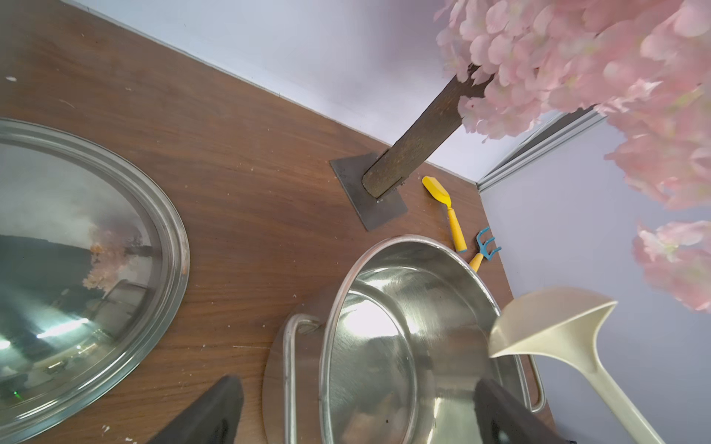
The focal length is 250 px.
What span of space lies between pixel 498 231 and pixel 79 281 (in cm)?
95.0

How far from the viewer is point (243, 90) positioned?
437mm

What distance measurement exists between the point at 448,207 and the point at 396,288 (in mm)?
350

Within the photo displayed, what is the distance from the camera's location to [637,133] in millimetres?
180

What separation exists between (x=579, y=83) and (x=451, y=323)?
285mm

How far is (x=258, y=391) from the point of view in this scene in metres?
0.283

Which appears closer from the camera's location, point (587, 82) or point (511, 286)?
point (587, 82)

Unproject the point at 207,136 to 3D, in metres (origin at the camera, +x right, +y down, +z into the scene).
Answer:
(-0.218, -0.134, 0.366)

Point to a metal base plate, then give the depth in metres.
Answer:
[379,212], 0.506 metres

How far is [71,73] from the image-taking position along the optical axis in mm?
305

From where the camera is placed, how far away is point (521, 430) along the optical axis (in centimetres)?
6.6

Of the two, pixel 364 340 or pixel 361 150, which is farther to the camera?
pixel 361 150

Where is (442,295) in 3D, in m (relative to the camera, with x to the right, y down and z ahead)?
(0.124, 0.082, 0.352)

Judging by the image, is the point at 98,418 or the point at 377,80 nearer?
the point at 98,418

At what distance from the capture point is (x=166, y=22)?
0.387 metres

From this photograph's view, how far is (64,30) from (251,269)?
1.238 feet

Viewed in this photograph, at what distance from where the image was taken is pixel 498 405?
77mm

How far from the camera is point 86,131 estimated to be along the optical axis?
0.286 meters

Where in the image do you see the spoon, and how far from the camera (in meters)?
(554,326), 0.190 meters
